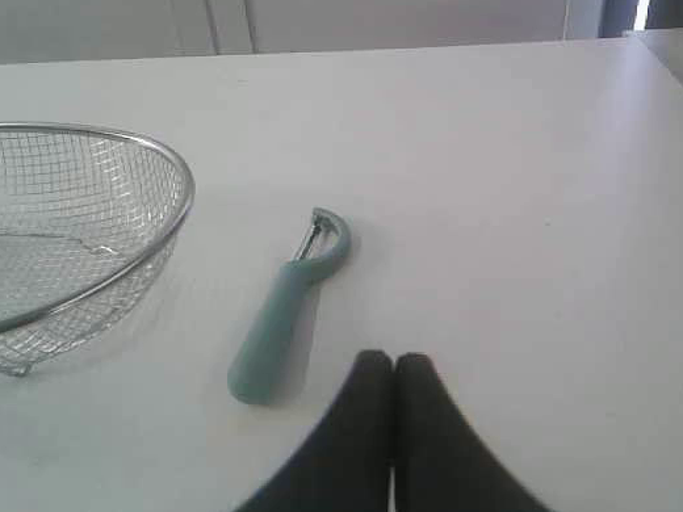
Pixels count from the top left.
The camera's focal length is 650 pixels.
How far off is the peeler at (x=284, y=318) from whoever took this picture?
a. 59.4 centimetres
b. 35.3 centimetres
c. 12.4 centimetres
d. 21.0 centimetres
b

Is the peeler at (x=284, y=318) positioned to the left or right of the gripper in this frame?
a. right
b. left
b

